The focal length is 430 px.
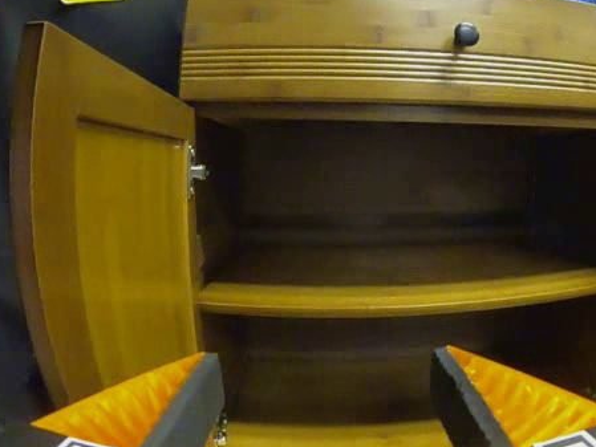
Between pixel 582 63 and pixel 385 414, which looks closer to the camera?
pixel 582 63

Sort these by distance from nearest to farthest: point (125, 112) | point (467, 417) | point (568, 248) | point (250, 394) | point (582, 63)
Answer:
point (467, 417) → point (125, 112) → point (582, 63) → point (568, 248) → point (250, 394)

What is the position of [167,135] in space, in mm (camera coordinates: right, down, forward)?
(-104, -75, 317)

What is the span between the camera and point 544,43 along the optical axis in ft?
1.170

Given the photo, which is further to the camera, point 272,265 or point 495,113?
point 272,265

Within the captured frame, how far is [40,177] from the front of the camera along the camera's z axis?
0.441ft

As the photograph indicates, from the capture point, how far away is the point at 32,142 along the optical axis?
126 mm

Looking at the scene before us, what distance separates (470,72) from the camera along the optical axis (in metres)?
0.371

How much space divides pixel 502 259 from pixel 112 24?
0.912 m

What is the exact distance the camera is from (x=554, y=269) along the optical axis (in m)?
0.499

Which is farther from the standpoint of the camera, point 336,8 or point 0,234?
point 0,234

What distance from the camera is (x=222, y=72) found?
14.96 inches

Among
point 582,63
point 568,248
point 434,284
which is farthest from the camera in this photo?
point 568,248

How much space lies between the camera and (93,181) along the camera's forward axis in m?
0.187

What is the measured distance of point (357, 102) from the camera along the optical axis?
38.6 centimetres

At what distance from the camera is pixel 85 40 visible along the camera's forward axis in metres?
0.757

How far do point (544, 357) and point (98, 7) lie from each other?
1210 mm

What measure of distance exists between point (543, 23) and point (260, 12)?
1.008 feet

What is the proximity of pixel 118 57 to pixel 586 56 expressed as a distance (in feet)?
2.764

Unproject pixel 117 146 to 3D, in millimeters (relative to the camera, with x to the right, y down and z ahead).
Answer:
(-101, -45, 217)

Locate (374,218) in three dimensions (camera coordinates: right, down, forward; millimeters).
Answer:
(140, -9, 766)

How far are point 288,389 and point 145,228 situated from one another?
1.976ft

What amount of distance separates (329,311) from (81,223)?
1.001 ft
